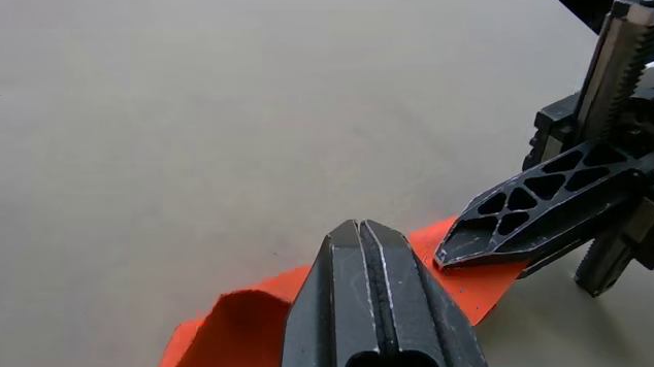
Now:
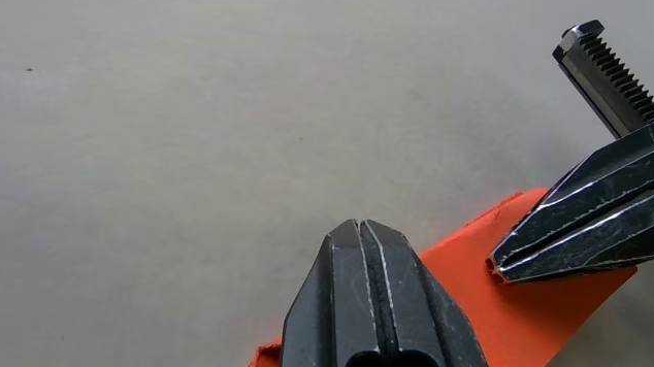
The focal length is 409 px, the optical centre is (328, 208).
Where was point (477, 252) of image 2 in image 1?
hidden
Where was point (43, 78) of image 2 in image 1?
[13, 104]
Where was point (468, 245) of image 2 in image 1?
hidden
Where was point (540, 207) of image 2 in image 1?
moved
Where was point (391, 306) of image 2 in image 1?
on the gripper
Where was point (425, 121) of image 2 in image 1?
[360, 162]
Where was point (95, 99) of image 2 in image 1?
[61, 126]
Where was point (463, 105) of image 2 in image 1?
[397, 150]
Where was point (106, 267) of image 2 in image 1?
[59, 279]
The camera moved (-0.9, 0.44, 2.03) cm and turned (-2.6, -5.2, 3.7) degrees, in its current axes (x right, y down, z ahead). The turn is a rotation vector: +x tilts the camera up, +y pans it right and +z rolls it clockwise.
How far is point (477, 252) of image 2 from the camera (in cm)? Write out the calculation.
Match in image 1: hidden, so can't triangulate
Depth ≈ 11.1 cm
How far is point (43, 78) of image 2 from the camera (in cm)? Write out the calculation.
Match in image 1: (13, 104)
Lens distortion: small
With the camera's turn undone = (13, 104) rotated by (2.6, 5.2, -3.7) degrees = (59, 110)
Shift in y = 110 − 78 = 32 px
Pixels from centre = 110 − 208 = -98 px
Depth = (focal length × move down − pixels from centre × move ahead) / shift = (409 × 0.44 − (-98) × 2.03) / 32 = (179.96 − (-198.94)) / 32 = 378.9 / 32 = 11.8 cm
